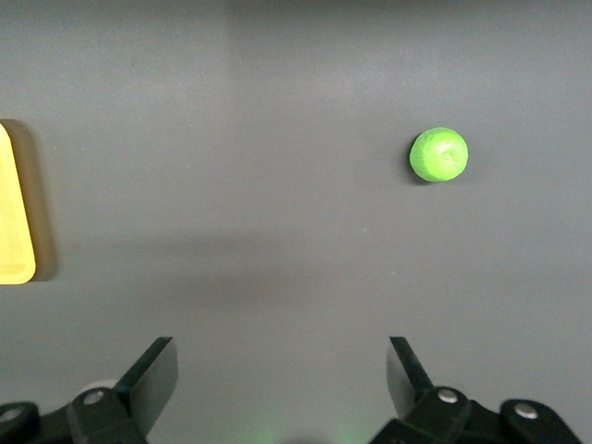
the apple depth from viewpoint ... 46.6 centimeters
